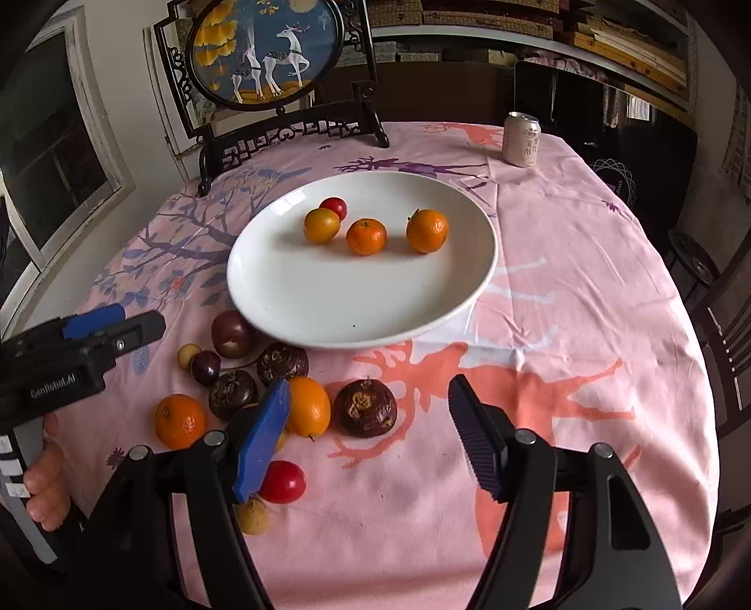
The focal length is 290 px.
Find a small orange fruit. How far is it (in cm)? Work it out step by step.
Location: (428, 225)
Endpoints: (427, 209), (427, 253)
Size in pixels = 253 - 209 = 44 px
Real size ~ 4.0 cm
Distance from the camera = focal length * real size / size in pixels = 290 * 4.0 / 44 = 26.4 cm
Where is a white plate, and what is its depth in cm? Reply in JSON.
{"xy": [309, 295], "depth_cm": 25.3}
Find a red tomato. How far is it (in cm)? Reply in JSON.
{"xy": [282, 485], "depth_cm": 13.8}
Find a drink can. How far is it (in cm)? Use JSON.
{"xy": [522, 130], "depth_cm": 35.4}
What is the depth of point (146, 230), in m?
0.413
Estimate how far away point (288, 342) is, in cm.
18.8
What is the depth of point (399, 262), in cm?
26.8
